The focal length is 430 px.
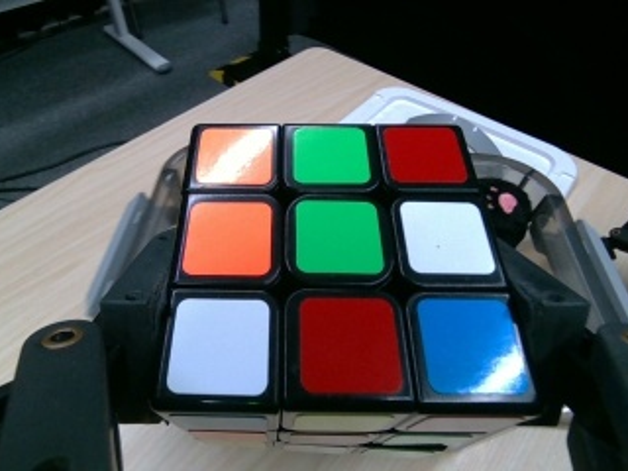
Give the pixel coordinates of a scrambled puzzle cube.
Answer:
(340, 265)

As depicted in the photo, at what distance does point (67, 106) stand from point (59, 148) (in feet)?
0.834

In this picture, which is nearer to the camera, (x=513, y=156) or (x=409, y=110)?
(x=513, y=156)

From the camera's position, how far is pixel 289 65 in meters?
0.598

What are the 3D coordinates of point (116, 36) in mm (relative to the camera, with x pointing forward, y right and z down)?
(1883, -903, -913)

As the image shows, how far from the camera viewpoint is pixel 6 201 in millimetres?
1239

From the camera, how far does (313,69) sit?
0.592m

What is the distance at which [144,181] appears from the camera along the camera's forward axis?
432 millimetres

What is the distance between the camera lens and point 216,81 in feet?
5.710

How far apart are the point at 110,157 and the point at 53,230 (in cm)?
10.9

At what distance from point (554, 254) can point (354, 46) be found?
1.443 metres

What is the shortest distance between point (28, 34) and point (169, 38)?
2.085 feet

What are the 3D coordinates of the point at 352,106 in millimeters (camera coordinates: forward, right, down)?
(536, 47, -160)

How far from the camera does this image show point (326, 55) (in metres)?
0.618

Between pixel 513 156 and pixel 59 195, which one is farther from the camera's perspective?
pixel 513 156

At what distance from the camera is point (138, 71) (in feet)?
5.804

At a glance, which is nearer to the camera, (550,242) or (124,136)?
(550,242)

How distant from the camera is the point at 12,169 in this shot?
133.6 centimetres
